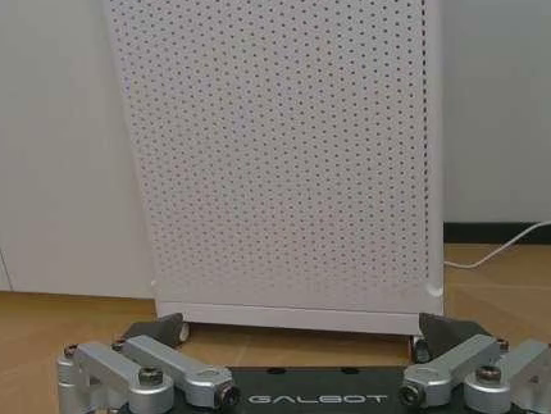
(1) Does the camera see the point at (50,121) from a shorter distance than the tall white perforated air purifier at (262,96)? (Y/N)
Solution: N
(2) What's the distance to the point at (483,246) from the camera position?
Solution: Depth: 52.5 in.
(3) Which lies at the greater depth: the point at (168,16) or the point at (456,10)?
Solution: I'd go with the point at (456,10).
